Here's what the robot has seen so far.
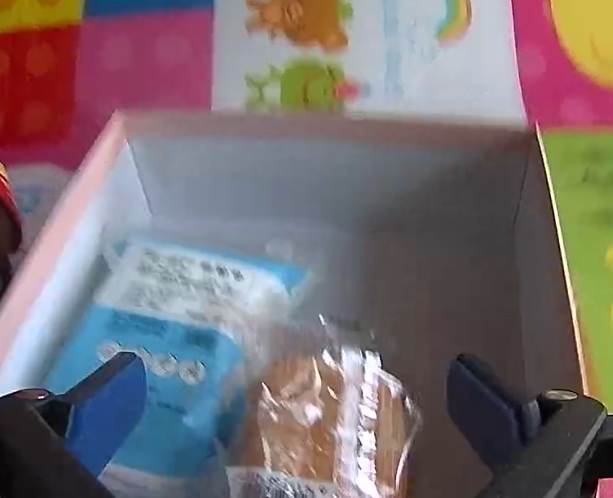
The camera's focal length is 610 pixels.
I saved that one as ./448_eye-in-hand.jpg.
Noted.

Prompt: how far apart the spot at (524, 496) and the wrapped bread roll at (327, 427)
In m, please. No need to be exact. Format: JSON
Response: {"answer_m": 0.12}

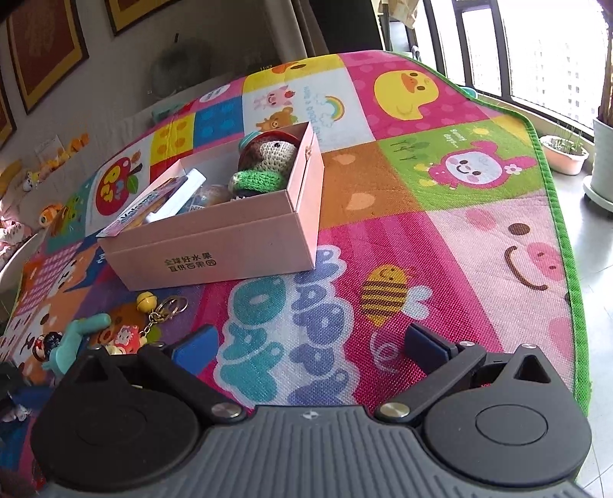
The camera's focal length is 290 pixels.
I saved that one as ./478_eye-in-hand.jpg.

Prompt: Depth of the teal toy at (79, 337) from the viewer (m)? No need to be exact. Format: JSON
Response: {"answer_m": 0.21}

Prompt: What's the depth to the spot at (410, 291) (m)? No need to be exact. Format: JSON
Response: {"answer_m": 0.18}

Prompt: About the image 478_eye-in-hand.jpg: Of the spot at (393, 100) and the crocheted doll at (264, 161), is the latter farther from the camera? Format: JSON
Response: {"answer": false}

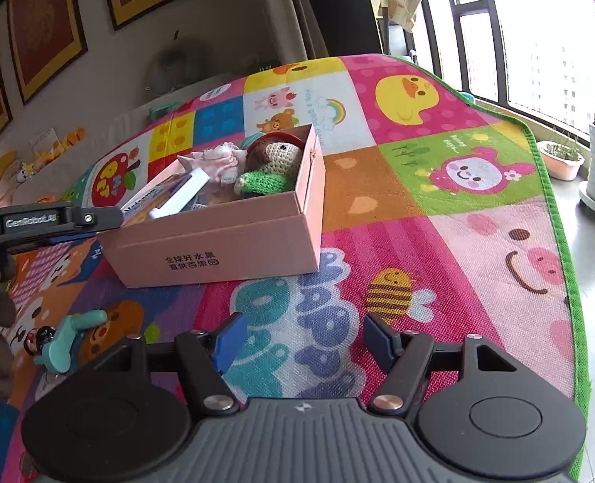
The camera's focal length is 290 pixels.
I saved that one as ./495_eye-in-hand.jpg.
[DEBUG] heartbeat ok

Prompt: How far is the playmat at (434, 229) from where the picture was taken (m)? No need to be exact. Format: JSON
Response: {"answer_m": 0.22}

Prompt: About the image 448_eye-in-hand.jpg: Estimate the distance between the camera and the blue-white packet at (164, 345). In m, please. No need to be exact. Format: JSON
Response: {"answer_m": 0.21}

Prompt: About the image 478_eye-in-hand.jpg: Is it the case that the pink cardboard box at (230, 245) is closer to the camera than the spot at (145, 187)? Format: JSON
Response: {"answer": true}

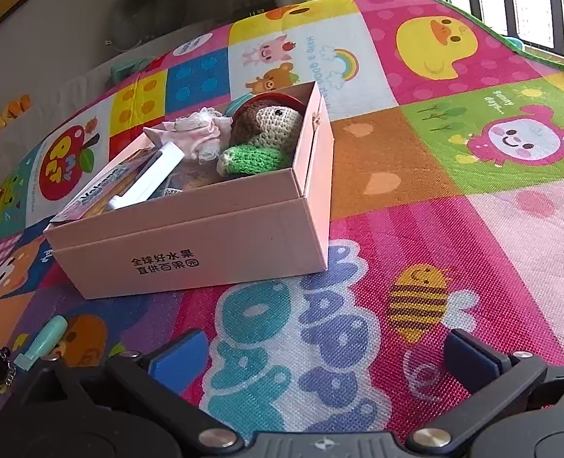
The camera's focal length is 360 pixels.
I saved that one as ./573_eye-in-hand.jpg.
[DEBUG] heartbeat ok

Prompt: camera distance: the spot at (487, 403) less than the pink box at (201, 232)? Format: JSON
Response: {"answer": true}

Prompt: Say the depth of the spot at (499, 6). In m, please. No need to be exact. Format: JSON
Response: {"answer_m": 2.30}

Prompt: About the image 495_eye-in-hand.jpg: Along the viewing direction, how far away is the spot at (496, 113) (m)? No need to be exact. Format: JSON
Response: {"answer_m": 0.36}

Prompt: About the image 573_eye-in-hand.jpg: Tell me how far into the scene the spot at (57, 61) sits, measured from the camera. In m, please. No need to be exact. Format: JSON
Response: {"answer_m": 1.22}

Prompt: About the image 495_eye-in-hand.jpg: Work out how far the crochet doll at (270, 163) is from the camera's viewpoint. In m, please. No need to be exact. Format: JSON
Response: {"answer_m": 0.26}

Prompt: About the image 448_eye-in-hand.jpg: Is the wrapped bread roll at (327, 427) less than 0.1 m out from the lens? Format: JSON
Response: {"answer": false}

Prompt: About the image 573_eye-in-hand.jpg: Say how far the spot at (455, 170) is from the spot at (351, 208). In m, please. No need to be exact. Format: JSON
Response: {"answer_m": 0.09}

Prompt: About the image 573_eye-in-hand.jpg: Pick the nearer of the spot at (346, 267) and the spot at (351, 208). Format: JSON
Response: {"answer": "spot at (346, 267)"}

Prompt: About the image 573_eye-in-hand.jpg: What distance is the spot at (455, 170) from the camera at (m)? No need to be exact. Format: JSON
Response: {"answer_m": 0.26}

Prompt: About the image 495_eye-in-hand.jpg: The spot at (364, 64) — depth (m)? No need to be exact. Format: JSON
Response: {"answer_m": 0.46}

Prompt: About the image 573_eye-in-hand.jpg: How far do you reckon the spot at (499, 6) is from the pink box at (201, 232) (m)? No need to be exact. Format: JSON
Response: {"answer_m": 3.43}

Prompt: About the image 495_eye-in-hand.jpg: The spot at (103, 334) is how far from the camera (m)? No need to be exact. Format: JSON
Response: {"answer_m": 0.21}

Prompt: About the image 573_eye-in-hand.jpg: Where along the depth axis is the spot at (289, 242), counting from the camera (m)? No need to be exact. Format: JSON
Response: {"answer_m": 0.20}

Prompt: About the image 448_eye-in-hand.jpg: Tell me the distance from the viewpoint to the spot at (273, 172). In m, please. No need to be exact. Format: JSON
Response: {"answer_m": 0.29}

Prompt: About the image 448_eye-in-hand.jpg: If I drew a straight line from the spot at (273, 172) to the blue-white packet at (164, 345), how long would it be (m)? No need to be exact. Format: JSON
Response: {"answer_m": 0.11}

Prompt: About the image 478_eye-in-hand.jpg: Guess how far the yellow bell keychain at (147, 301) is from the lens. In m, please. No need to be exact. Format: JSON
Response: {"answer_m": 0.22}

